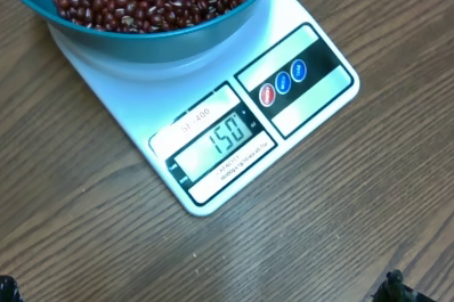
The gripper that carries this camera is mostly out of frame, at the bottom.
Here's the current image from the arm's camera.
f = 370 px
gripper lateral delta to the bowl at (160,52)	2 cm left.
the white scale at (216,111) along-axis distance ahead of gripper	17 cm.
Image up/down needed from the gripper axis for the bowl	Up.
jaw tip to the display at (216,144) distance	16 cm.
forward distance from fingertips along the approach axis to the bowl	14 cm.
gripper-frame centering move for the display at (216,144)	1 cm right / 2 cm down.
